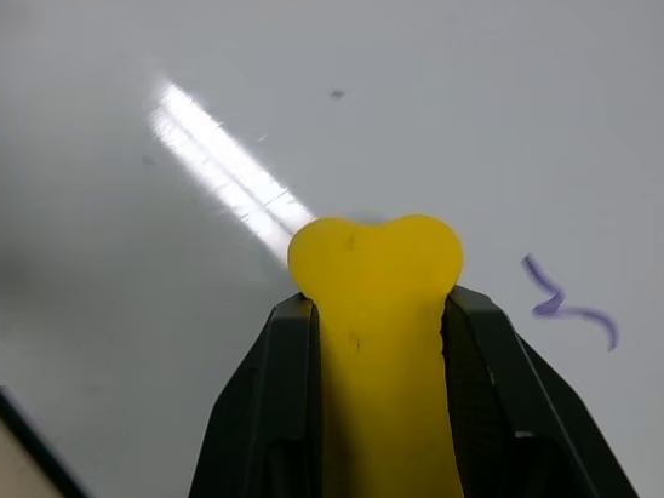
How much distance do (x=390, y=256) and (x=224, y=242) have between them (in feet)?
0.156

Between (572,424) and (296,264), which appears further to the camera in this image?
(296,264)

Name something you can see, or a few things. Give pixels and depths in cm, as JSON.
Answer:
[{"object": "eraser", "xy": [377, 336], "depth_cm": 9.0}]

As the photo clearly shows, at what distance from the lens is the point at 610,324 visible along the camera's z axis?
0.404 ft

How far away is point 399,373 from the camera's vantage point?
8.7 cm

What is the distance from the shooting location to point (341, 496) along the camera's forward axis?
84mm

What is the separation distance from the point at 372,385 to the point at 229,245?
0.182 ft

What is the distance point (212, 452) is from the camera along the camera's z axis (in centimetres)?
6.2

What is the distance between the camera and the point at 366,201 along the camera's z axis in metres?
0.128

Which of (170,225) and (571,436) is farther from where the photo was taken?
(170,225)

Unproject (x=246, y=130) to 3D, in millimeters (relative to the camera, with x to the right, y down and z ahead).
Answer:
(-23, -32, 131)

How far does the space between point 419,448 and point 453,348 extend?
0.019 m

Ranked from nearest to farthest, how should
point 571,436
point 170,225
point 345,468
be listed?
point 571,436 < point 345,468 < point 170,225

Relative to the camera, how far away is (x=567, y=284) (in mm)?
125

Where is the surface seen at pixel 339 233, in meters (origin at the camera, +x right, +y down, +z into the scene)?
(0.002, -0.003, 0.098)

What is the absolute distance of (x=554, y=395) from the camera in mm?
67

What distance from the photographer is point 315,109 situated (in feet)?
0.438
